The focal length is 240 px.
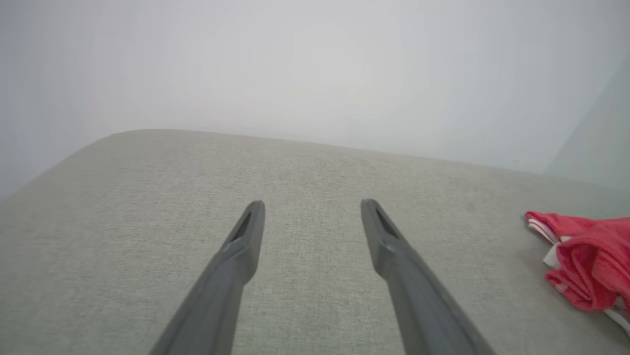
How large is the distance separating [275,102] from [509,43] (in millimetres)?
489

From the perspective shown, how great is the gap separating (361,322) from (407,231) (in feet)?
0.334

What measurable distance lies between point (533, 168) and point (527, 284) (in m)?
0.614

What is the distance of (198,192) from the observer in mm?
259

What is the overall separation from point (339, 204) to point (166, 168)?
0.698 ft

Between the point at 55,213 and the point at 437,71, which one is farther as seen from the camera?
the point at 437,71

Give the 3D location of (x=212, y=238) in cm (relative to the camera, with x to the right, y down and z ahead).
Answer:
(-8.8, 6.1, 20.9)

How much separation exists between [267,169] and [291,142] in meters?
0.083

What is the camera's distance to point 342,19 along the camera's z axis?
0.433m

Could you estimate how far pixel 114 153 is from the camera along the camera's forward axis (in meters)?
0.317

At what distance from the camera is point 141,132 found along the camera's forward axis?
37.9 centimetres

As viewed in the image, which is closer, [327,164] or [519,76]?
[327,164]

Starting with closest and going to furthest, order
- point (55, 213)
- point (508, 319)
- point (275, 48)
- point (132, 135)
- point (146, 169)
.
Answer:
point (508, 319) < point (55, 213) < point (146, 169) < point (132, 135) < point (275, 48)

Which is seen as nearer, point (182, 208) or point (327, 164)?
point (182, 208)

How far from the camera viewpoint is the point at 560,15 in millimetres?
443

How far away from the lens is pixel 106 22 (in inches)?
16.17

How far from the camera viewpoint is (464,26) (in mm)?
449

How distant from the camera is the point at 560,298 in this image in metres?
0.187

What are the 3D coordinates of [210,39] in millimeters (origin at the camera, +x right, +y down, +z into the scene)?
(-190, -237, 437)

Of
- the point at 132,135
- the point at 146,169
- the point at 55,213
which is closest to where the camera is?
the point at 55,213

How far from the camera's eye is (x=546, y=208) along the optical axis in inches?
11.14

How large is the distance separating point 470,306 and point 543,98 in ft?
1.995

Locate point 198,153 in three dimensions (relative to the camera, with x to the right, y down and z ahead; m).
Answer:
(-0.159, -0.021, 0.330)
